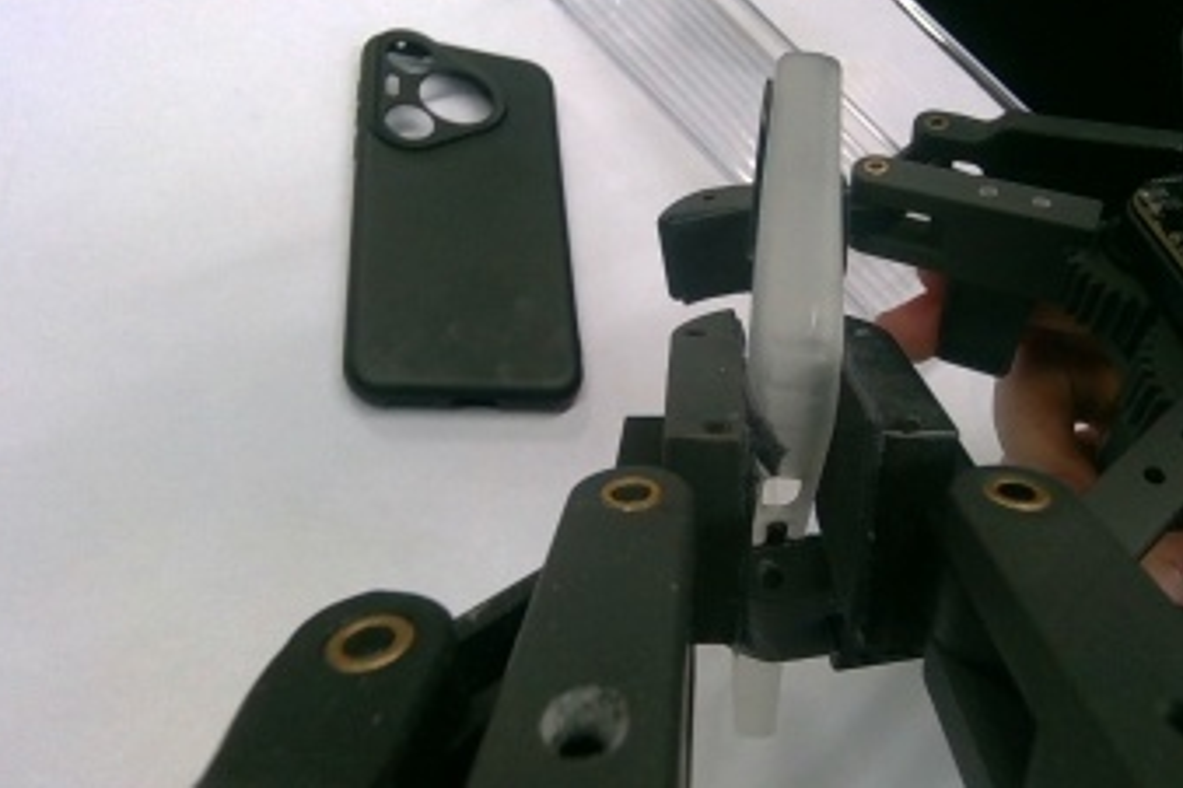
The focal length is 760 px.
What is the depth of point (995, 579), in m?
0.061
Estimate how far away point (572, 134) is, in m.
0.328
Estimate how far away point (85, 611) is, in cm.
18.8
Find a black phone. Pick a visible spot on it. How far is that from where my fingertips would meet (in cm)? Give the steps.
Where the fingertips would meet: pixel (765, 411), depth ≈ 11.2 cm
Black phone: pixel (456, 225), depth ≈ 27.3 cm
Forward = object depth - fingertip depth = 27.3 - 11.2 = 16.1 cm
Right of the fingertips ≈ -9.6 cm
Down from the fingertips ≈ -5.7 cm
Total distance = sqrt(forward^2 + right^2 + down^2) = sqrt(16.1^2 + (-9.6)^2 + (-5.7)^2) = 19.6 cm
